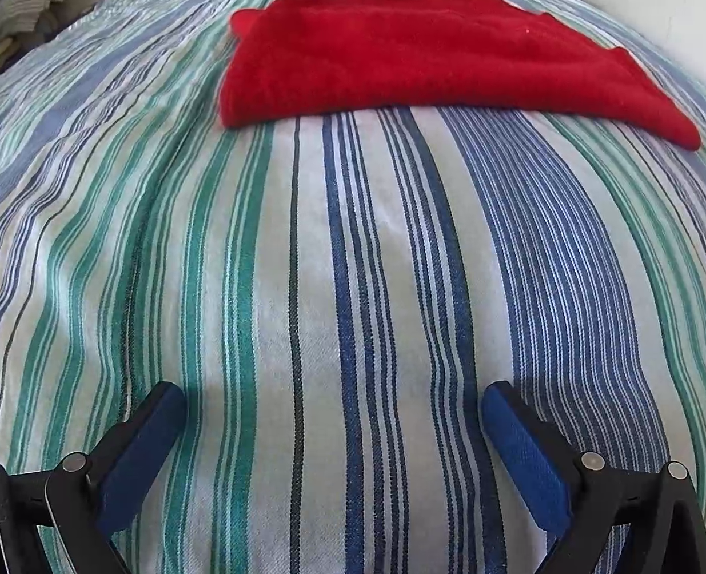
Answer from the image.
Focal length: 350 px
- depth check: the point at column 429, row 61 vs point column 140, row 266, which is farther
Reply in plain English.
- In this photo, of the point at column 429, row 61 and point column 140, row 266, the more distant one is the point at column 429, row 61.
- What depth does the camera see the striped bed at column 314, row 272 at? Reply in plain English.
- The striped bed at column 314, row 272 appears at a camera distance of 10.7 centimetres.
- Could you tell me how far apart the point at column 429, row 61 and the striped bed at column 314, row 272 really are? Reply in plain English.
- The point at column 429, row 61 and the striped bed at column 314, row 272 sit about 15.7 centimetres from each other.
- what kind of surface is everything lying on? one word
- Bed
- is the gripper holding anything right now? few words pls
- No, it's open and empty
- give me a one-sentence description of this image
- A gripper with two blue-padded fingers is over a striped fabric surface, with a piece of red cloth lying at the far side.
